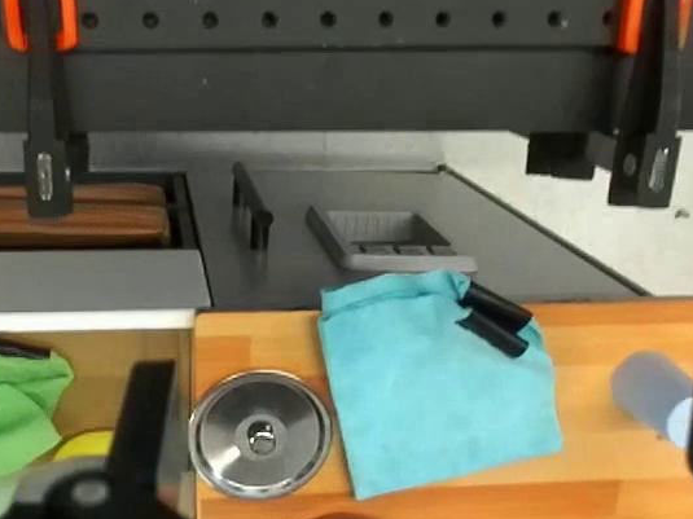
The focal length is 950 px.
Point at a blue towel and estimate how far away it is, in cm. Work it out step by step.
Pixel: (444, 407)
Edges: (332, 396), (544, 349)
Span in the image = sqrt((544 - 332)^2 + (396 - 349)^2) = 217 px
Real span: about 15.3 cm
Depth = focal length * real span / span in the image = 950 * 15.3 / 217 = 67.0 cm
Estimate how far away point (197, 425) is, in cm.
65.1
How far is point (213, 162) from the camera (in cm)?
119.4
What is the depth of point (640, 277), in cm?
131.2
